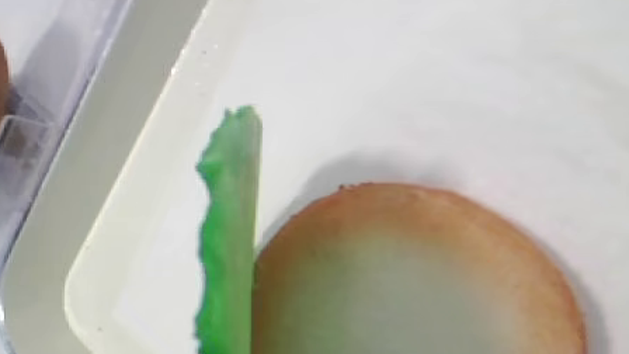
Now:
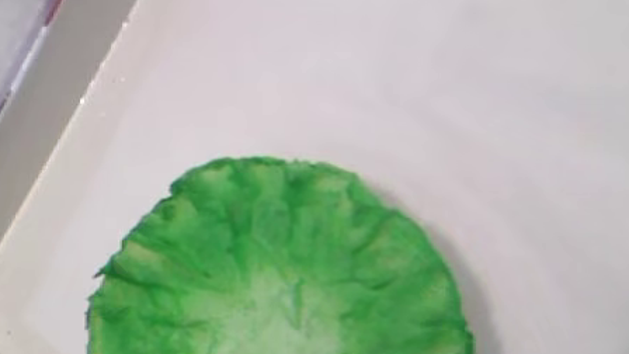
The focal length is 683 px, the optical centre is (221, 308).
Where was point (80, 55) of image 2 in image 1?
[168, 24]
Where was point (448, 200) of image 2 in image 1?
[615, 174]
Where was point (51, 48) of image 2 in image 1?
[135, 18]
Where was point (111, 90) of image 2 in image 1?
[202, 61]
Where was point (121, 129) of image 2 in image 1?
[213, 105]
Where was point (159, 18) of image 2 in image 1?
out of view
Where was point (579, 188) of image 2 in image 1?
out of view
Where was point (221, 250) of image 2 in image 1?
moved
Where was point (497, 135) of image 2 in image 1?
out of view
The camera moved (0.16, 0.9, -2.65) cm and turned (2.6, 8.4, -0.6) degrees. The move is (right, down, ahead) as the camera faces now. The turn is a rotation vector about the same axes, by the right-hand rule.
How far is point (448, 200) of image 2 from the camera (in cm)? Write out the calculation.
In image 1: (615, 174)
Lens distortion: small
With the camera's turn undone = (615, 174) rotated by (-2.6, -8.4, 0.6) degrees = (490, 217)
Disparity in x = 490 - 448 = 42 px
Pixels from centre = 490 - 221 = 269 px
Depth = (focal length × move right - pixels from centre × move ahead) / disparity = (683 × 0.16 - 269 × (-2.65)) / 42 = (109.28 - (-712.85)) / 42 = 822.13 / 42 = 19.6 cm
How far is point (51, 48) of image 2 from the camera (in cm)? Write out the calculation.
In image 1: (135, 18)
Lens distortion: small
With the camera's turn undone = (135, 18) rotated by (-2.6, -8.4, 0.6) degrees = (36, 45)
Disparity in x = 36 - 51 = -15 px
Pixels from centre = 36 - 221 = -185 px
Depth = (focal length × move right - pixels from centre × move ahead) / disparity = (683 × 0.16 - (-185) × (-2.65)) / (-15) = (109.28 - 490.25) / (-15) = -380.97 / (-15) = 25.4 cm
